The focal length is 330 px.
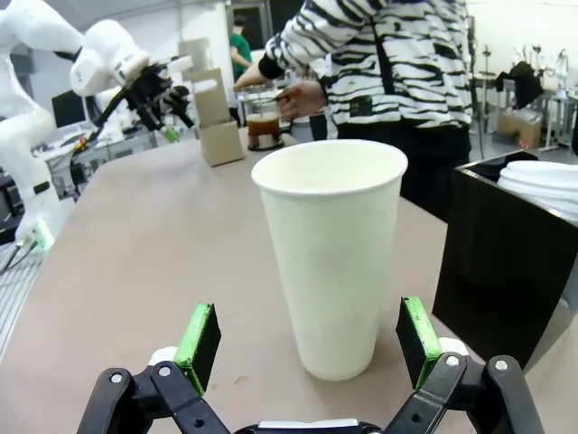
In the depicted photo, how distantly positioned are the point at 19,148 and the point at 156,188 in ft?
1.421

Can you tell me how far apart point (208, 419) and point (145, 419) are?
0.033m

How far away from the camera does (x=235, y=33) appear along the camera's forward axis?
4.056 metres

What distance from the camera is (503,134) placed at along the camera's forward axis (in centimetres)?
375.7

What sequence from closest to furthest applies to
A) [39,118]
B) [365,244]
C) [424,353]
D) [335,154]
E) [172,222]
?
[424,353], [365,244], [335,154], [172,222], [39,118]

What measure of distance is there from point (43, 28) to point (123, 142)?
1.661m

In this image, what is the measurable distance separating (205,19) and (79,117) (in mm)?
3719

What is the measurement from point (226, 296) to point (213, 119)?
0.593 metres

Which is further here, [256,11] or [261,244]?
[256,11]

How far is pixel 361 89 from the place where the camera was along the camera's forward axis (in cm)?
58.3

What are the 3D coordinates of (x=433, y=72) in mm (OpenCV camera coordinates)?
(262, -275, 515)

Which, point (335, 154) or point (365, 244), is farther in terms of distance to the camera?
point (335, 154)

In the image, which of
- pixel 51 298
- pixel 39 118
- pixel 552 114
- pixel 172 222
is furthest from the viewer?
pixel 552 114

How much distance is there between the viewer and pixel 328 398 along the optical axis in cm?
21.9

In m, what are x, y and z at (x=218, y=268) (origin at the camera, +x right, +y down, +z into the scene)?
(-0.085, 0.054, 0.387)

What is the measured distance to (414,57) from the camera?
511mm

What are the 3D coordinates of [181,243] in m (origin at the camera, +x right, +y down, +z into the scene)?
(-0.152, 0.028, 0.451)

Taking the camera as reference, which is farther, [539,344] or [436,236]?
[436,236]

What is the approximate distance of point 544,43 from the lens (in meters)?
3.283

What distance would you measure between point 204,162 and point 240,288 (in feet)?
1.745

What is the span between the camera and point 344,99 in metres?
0.616

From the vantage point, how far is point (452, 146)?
22.30 inches

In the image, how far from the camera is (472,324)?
0.230 m
